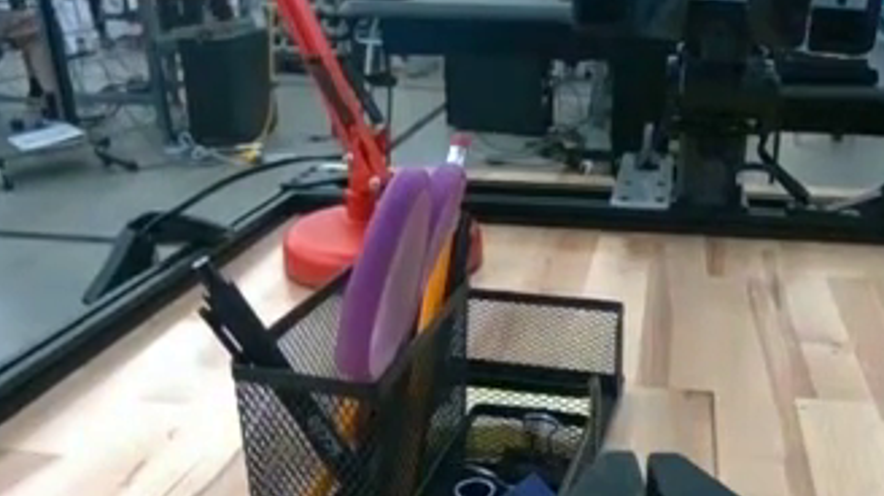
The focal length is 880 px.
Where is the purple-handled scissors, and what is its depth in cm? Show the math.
Location: (402, 273)
Opposite edges: (349, 378), (437, 166)
Size in pixels = sqrt((437 - 349)**2 + (378 - 166)**2) = 230 px
Actual size ~ 6.9 cm
Depth = focal length * actual size / size in pixels = 880 * 6.9 / 230 = 26.4 cm
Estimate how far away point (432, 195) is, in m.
0.26
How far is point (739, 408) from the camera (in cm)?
46.4
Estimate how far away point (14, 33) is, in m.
3.71
